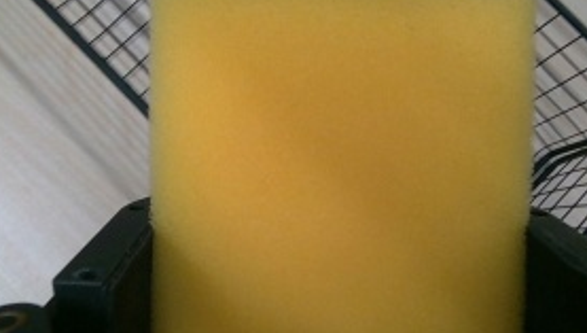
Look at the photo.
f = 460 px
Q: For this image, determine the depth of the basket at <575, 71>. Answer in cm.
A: approximately 26 centimeters
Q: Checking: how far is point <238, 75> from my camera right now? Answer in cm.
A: approximately 8 centimeters
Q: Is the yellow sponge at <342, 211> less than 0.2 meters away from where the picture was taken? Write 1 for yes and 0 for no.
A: 1
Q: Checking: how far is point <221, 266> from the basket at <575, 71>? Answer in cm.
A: approximately 26 centimeters
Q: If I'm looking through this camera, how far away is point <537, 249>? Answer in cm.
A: approximately 8 centimeters
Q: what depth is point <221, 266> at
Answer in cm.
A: approximately 8 centimeters
